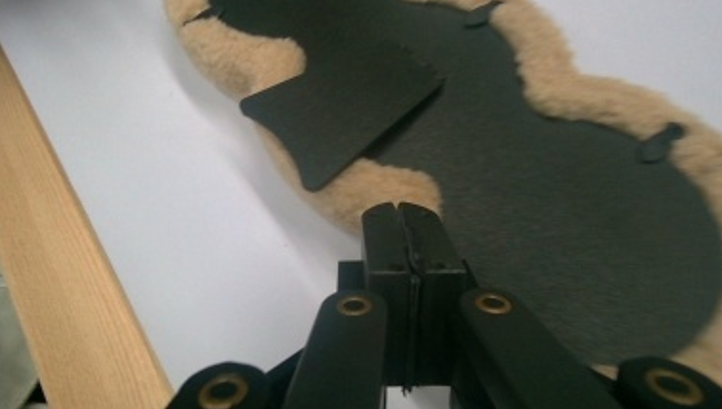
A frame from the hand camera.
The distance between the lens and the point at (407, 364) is 0.081m.
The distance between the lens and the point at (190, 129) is 0.200m.
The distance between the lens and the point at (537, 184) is 0.146m.
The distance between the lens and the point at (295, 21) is 0.190m.
